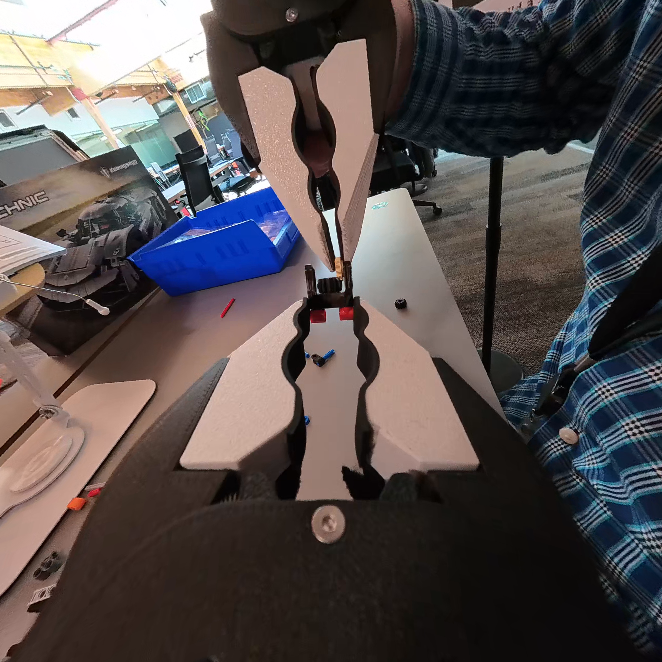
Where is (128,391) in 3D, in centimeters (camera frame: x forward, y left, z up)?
(36.8, 26.8, -8.0)

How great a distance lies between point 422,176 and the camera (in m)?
1.95

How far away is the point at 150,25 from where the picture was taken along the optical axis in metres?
4.39

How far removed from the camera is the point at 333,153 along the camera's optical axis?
135mm

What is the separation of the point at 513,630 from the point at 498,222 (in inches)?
31.31

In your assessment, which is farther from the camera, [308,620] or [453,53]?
[453,53]

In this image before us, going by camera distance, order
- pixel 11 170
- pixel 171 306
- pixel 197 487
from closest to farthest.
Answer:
1. pixel 197 487
2. pixel 171 306
3. pixel 11 170

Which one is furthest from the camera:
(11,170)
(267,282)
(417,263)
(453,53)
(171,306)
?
(11,170)

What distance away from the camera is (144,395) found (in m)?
0.35

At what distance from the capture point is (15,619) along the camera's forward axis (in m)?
0.20

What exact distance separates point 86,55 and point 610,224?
7497 millimetres

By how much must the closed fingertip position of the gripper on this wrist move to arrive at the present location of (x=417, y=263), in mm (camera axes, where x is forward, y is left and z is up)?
(232, -119, 77)

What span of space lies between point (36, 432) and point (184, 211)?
10.142 feet

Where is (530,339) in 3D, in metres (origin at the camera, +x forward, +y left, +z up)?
(1.111, -0.798, -0.034)

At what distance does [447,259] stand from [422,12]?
1.66 meters

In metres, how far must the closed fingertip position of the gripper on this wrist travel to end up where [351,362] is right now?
0.14

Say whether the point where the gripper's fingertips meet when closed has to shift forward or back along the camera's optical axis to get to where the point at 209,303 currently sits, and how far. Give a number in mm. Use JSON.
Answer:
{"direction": "forward", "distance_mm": 352}

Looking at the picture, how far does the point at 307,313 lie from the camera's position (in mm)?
129

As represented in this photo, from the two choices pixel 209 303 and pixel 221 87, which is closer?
pixel 221 87

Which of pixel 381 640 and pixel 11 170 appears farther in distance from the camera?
pixel 11 170

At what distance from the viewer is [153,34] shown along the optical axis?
446.5 centimetres

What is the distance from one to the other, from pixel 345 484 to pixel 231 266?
1.398ft

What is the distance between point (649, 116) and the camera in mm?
149

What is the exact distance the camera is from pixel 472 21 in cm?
21.9

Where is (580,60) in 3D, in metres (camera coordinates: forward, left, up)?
(0.223, -0.200, 0.217)

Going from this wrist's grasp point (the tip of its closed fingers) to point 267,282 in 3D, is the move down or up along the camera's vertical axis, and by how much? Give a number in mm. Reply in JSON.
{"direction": "up", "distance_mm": 69}

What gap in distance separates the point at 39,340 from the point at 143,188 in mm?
375
